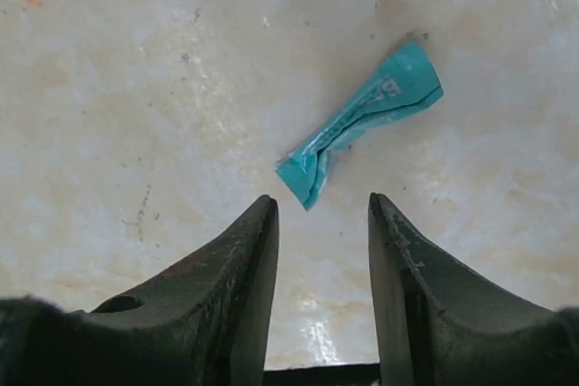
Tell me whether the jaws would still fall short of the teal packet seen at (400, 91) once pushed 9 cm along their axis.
No
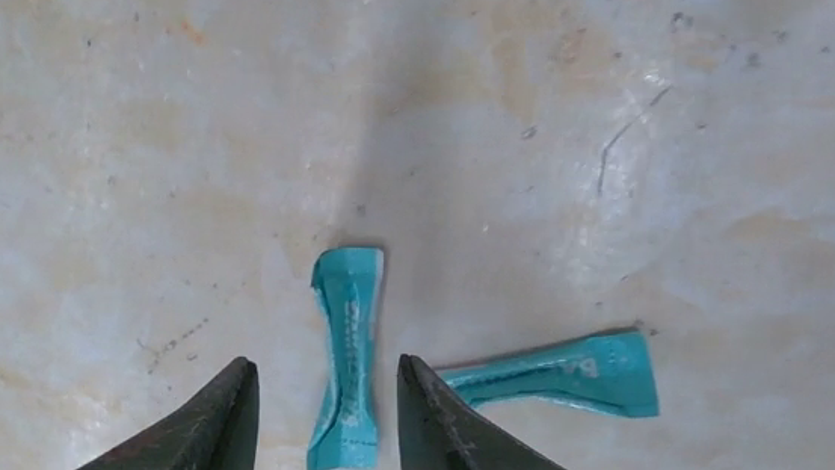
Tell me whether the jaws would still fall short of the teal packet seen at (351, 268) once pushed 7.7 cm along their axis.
No
